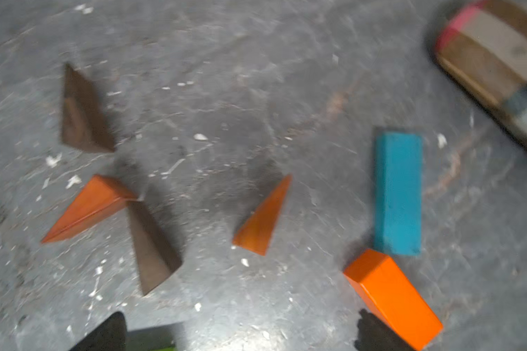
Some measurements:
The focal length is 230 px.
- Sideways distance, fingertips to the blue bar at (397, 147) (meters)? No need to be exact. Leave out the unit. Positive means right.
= 0.12
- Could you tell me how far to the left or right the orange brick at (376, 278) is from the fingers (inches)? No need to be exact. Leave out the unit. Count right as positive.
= 4
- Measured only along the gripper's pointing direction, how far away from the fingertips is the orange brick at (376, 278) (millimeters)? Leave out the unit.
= 61
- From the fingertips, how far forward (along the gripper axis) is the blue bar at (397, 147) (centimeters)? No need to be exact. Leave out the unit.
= 12
